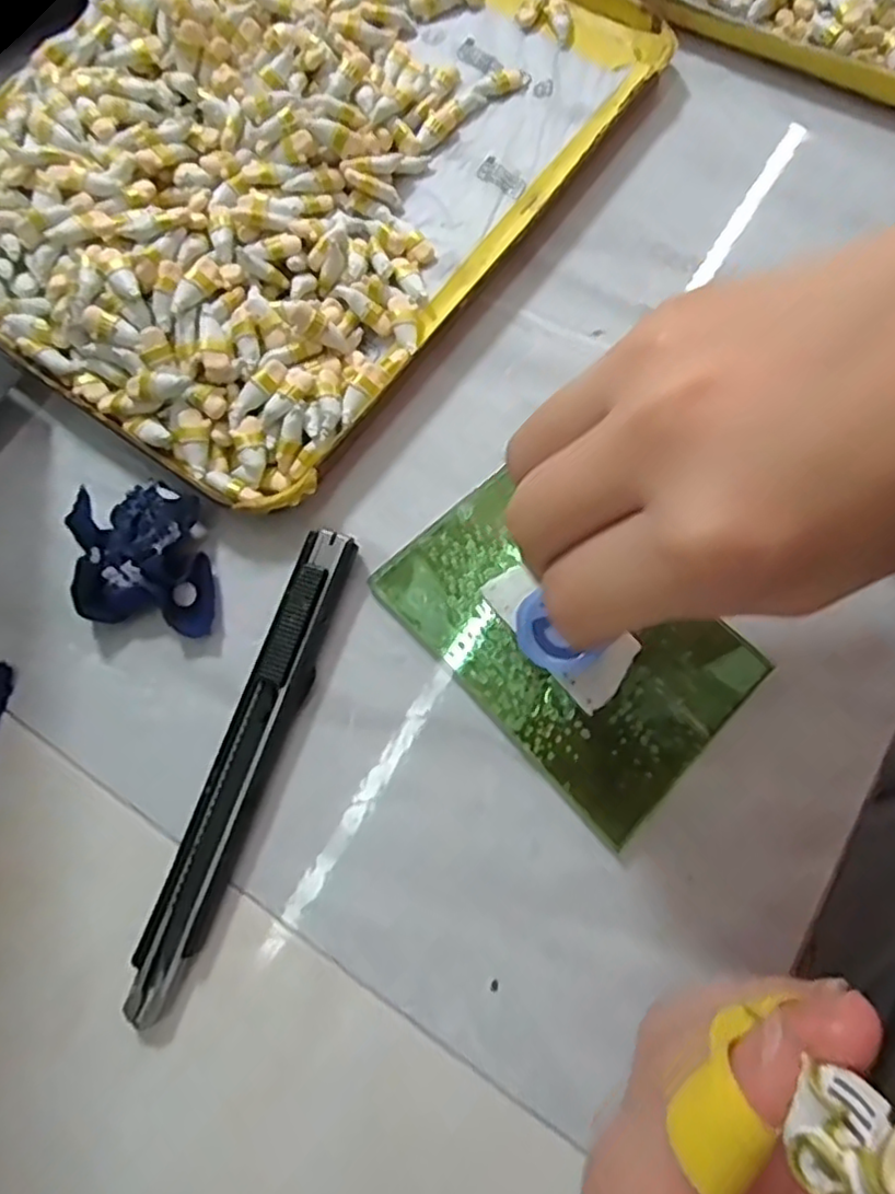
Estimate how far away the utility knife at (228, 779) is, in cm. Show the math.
Edges: (342, 533), (137, 1028)
True size across the view: about 15.2 cm
Size in the image = sqrt((342 - 137)^2 + (1028 - 533)^2) = 536 px
Focal length: about 690 px
Distance = focal length * true size / size in the image = 690 * 15.2 / 536 = 19.6 cm
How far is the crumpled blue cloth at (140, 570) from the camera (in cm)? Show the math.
Edges: (169, 487), (170, 628)
True size across the view: about 4.3 cm
Size in the image = sqrt((170 - 169)^2 + (628 - 487)^2) = 141 px
Distance = focal length * true size / size in the image = 690 * 4.3 / 141 = 21.0 cm
